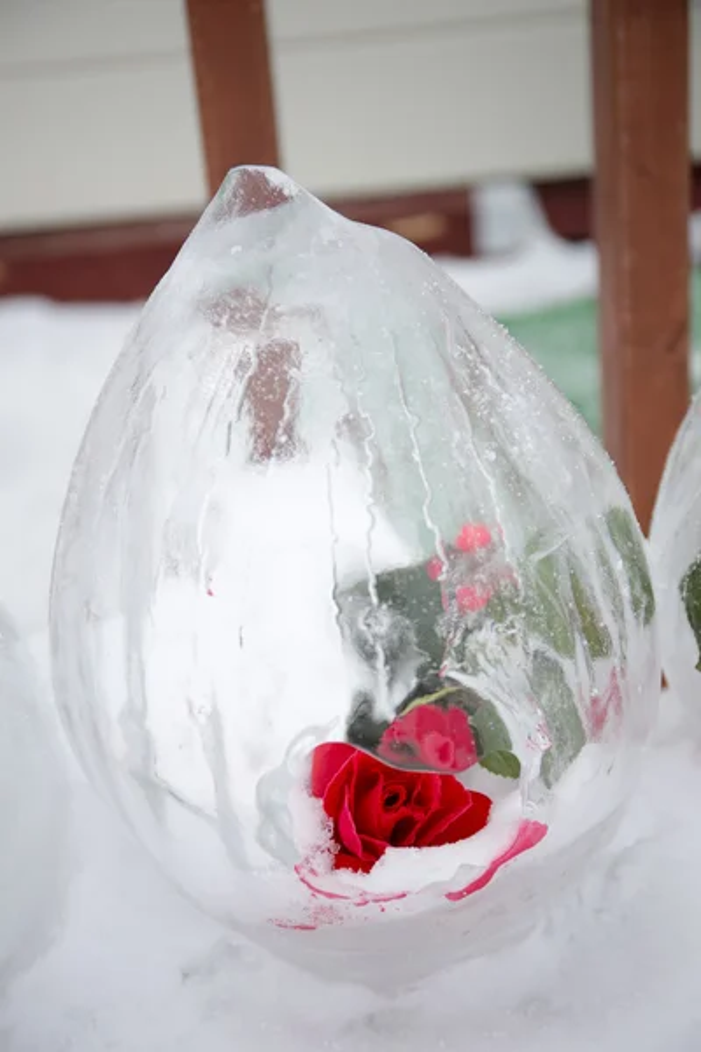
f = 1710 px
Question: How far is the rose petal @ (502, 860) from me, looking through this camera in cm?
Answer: 55.8

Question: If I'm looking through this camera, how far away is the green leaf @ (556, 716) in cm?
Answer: 55.7

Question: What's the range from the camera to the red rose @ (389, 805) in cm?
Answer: 55.0

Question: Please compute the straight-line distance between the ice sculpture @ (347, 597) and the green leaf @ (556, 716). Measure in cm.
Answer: 8.1

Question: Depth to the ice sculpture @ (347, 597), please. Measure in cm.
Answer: 53.9

